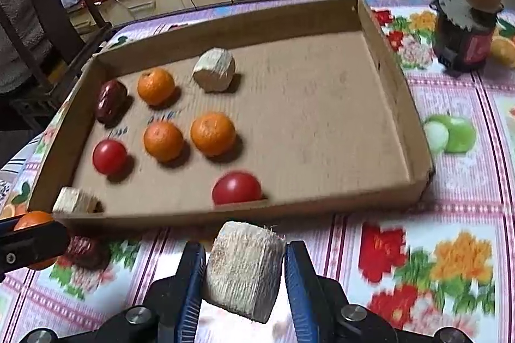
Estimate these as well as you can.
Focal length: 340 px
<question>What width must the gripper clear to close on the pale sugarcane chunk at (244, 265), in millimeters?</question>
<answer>26 mm</answer>
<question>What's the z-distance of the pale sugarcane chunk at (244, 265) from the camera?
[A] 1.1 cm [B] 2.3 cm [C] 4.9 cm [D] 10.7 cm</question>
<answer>[D]</answer>
